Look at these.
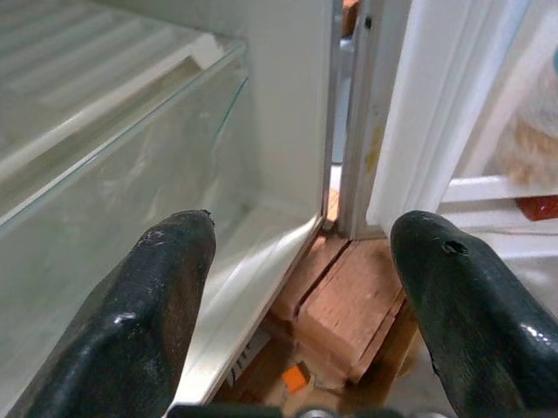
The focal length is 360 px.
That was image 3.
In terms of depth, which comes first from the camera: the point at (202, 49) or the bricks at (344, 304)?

point at (202, 49)

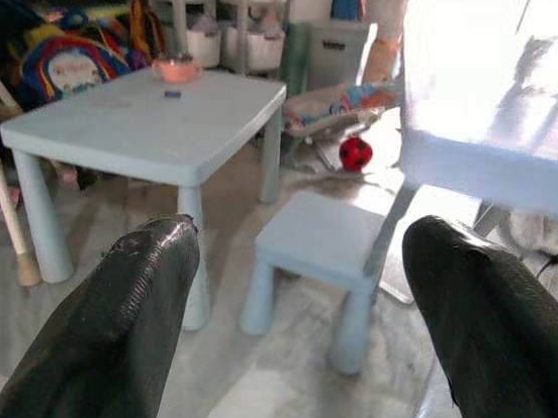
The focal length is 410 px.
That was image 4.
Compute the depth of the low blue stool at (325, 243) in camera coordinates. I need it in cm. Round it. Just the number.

94

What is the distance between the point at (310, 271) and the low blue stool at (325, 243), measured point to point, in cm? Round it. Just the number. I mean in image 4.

8

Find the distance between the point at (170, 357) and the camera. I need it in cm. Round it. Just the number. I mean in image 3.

7

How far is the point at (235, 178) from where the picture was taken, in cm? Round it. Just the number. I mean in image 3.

42

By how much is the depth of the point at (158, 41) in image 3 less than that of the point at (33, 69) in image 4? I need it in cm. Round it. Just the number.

104

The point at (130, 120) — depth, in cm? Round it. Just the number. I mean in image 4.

101

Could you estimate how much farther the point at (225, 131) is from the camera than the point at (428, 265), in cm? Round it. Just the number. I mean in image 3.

28

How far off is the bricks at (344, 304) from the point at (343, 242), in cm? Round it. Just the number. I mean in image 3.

9

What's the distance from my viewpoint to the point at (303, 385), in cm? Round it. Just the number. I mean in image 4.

95

